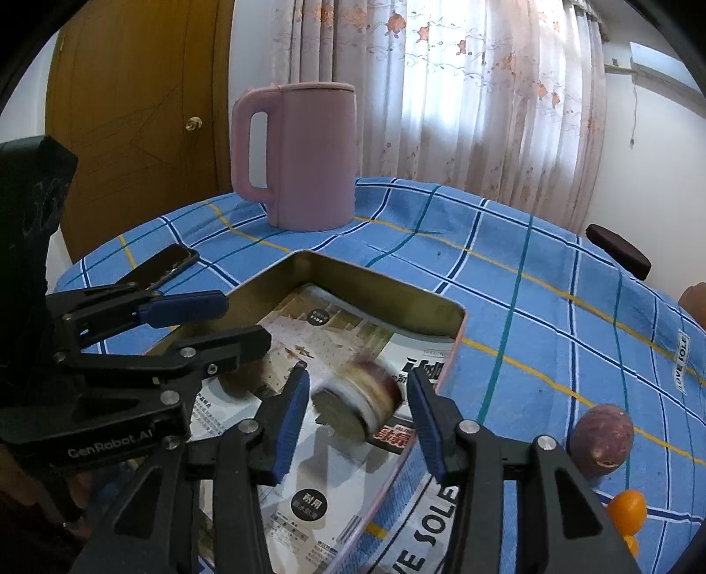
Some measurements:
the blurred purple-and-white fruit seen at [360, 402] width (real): 30 millimetres.
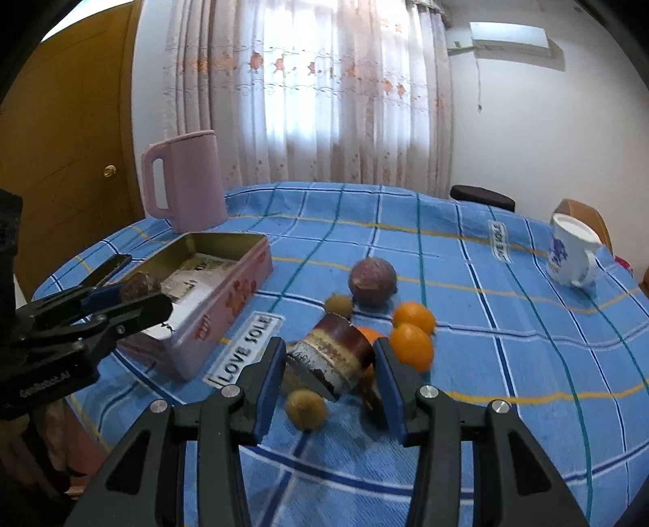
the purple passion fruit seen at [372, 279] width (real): 48 millimetres.
